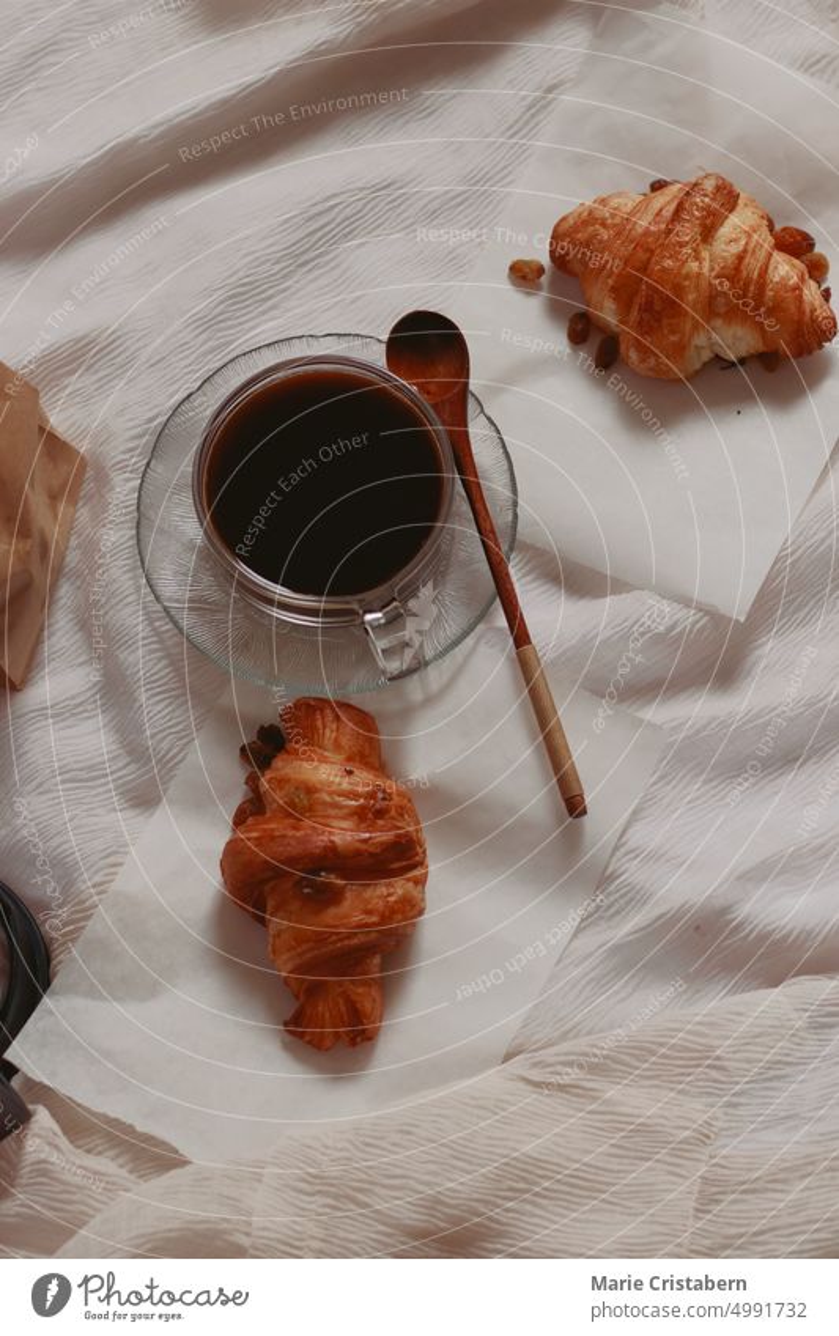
Please estimate the real-world length of the wooden spoon, taking its longest visible dimension. I need it in centimetres. Roughly is fine. Answer in JSON.
Answer: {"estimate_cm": 19}
Would you mind estimating how wide the black coffee in cup is? I need it in centimetres. Roughly is fine. Answer in JSON.
Answer: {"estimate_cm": 8}
How long is it, the long spoon handle at <520, 630>? I need it in centimetres. Roughly is fine. Answer in JSON.
Answer: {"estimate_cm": 15}
How long is the baked croissant at <326, 864> physically? I need it in centimetres. Roughly is fine. Answer in JSON.
Answer: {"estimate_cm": 12}
Determine whether the glass saucer is narrower than 24 cm. Answer in JSON.
Answer: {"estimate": true}
